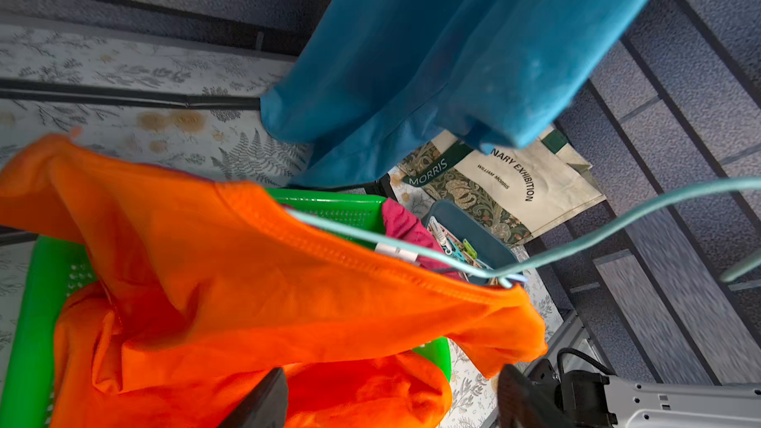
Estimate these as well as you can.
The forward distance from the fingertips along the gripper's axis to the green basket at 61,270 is 4.4 inches.
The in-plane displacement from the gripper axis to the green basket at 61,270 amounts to 9.9 inches to the left and 1.7 inches down.
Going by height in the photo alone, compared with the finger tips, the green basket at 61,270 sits higher.
